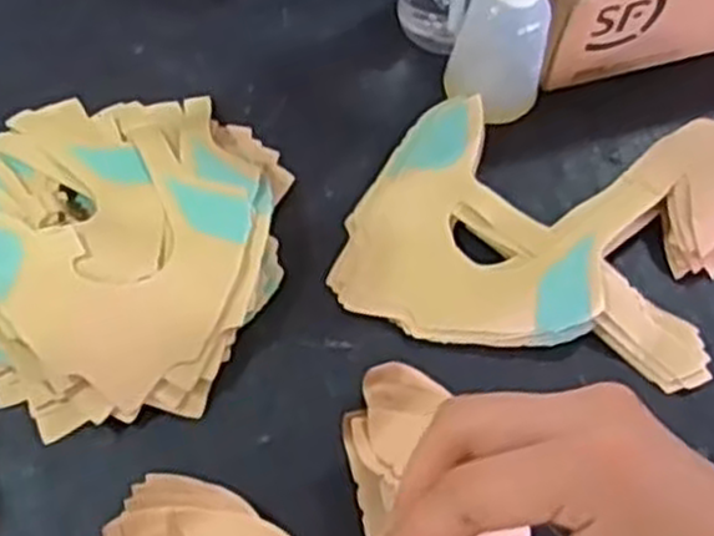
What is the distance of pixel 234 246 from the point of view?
1.829ft

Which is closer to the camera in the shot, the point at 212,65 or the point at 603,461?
the point at 603,461

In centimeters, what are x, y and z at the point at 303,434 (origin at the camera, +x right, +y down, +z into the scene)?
(-3.0, 9.4, 53.9)

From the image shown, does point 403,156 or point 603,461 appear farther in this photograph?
point 403,156

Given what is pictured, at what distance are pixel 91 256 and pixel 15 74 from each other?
200 millimetres

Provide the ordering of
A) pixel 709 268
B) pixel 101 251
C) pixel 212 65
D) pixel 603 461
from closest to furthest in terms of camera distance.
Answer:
pixel 603 461 < pixel 101 251 < pixel 709 268 < pixel 212 65

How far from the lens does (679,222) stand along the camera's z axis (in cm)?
59.6

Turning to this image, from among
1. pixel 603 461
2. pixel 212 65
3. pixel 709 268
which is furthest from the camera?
pixel 212 65

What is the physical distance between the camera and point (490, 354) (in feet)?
1.863

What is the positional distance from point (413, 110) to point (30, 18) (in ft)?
0.959

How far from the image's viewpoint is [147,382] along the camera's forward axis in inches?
21.02

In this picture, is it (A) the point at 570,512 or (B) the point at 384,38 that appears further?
(B) the point at 384,38

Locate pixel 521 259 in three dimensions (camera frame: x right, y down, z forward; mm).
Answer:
(105, -6, 584)

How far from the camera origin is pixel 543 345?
570mm

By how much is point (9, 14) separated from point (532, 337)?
0.446 meters

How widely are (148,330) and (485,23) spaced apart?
28.8 cm

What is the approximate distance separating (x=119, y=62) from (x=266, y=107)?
0.114m

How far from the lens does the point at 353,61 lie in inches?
26.67

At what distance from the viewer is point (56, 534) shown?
513 millimetres

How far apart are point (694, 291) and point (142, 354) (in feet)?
1.144

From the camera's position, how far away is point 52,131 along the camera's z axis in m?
0.618

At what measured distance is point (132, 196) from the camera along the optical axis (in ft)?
1.879

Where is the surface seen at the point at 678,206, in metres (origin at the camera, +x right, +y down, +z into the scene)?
(0.210, -0.041, 0.595)
